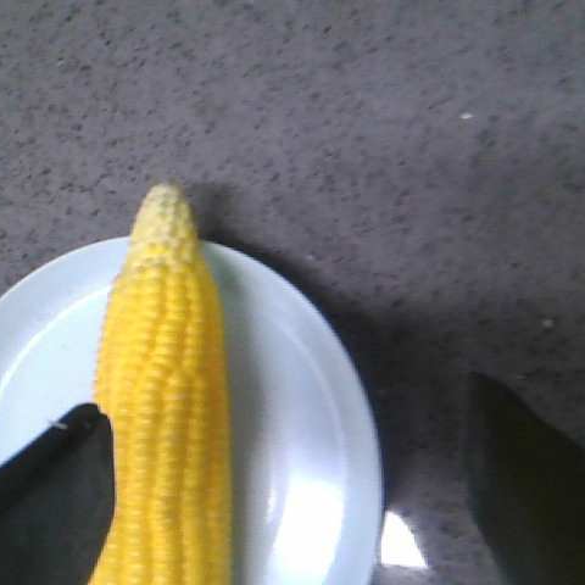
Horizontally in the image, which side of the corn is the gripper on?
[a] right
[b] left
[a]
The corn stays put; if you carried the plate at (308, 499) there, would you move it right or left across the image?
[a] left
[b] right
[a]
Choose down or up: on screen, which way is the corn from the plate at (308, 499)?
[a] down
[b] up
[b]
